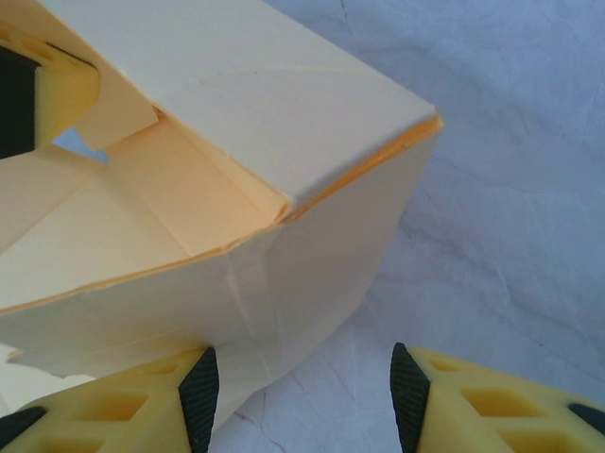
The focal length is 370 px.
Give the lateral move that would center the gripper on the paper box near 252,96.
Approximately 1.1 centimetres left.

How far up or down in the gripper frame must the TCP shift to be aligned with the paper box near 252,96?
Move the gripper 6.3 centimetres up.

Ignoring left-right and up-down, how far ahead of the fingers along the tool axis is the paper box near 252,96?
Something like 1.7 centimetres.

